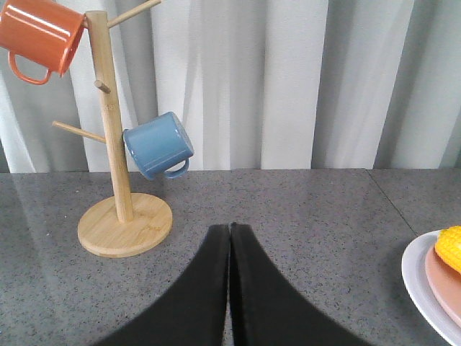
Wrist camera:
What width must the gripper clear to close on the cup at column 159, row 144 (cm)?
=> Side to side, the width of the cup at column 159, row 144 is about 7.4 centimeters.
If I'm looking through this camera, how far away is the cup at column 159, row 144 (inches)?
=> The camera sees the cup at column 159, row 144 at a depth of 17.5 inches.
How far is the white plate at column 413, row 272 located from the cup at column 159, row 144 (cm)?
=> A straight line from the white plate at column 413, row 272 to the cup at column 159, row 144 would be 33.6 centimeters long.
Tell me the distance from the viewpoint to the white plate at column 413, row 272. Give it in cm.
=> Along the camera's viewing axis, the white plate at column 413, row 272 is 41.2 centimeters out.
